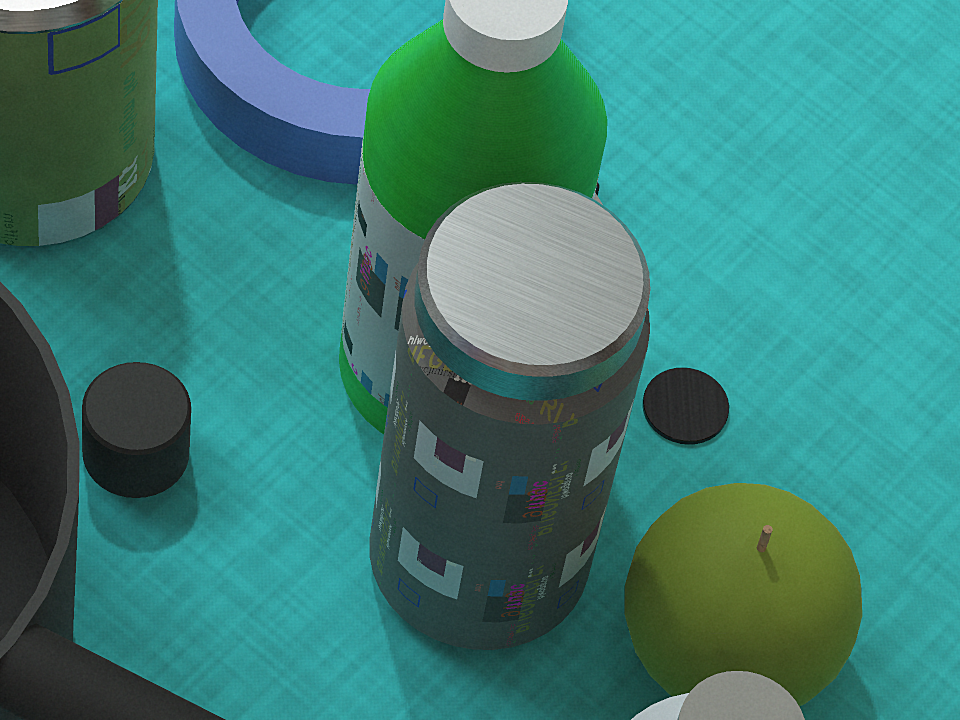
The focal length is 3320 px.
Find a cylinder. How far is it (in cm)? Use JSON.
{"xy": [136, 429], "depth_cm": 91.1}
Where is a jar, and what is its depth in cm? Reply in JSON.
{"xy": [507, 412], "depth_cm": 80.6}
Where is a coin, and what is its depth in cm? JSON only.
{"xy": [685, 405], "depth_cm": 96.1}
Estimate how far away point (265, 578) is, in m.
0.92
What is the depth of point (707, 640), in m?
0.87
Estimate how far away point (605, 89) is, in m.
1.02
